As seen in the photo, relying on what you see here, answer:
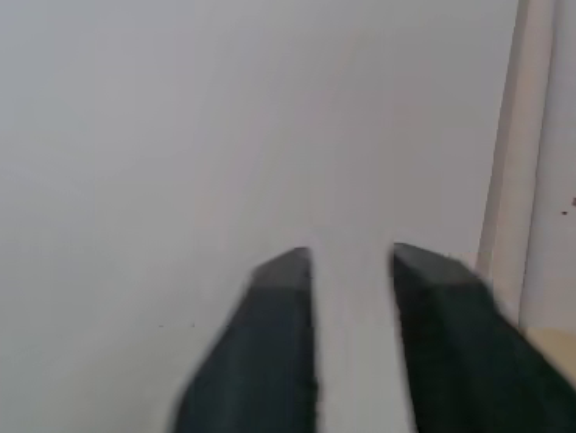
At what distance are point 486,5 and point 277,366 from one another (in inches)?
6.62

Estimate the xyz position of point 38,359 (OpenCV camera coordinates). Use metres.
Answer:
(-0.065, 0.037, 0.160)

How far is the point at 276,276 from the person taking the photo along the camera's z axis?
0.09 metres

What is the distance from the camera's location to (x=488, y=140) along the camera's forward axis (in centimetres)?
17.1

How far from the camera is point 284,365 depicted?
68mm

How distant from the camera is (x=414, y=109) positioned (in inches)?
7.13

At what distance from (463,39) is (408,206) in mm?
63

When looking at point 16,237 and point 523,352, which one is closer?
point 523,352

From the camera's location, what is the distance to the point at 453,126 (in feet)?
0.58

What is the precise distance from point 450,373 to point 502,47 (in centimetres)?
14.3

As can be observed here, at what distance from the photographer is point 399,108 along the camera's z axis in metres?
0.18

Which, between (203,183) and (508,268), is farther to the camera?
(203,183)

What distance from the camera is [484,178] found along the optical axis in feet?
0.54

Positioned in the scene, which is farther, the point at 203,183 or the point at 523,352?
the point at 203,183

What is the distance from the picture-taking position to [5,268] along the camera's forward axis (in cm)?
17.6

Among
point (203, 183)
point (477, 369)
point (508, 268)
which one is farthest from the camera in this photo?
point (203, 183)

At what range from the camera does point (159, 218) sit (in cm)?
17.6

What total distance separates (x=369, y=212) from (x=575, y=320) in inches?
2.23

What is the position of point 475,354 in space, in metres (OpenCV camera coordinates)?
(0.021, 0.015, 0.069)

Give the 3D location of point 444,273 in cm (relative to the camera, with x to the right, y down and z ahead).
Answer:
(2.2, 0.8, 8.5)

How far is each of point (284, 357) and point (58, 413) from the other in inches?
4.14

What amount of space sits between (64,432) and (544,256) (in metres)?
0.12

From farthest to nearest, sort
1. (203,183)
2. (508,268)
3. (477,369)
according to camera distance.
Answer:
(203,183), (508,268), (477,369)
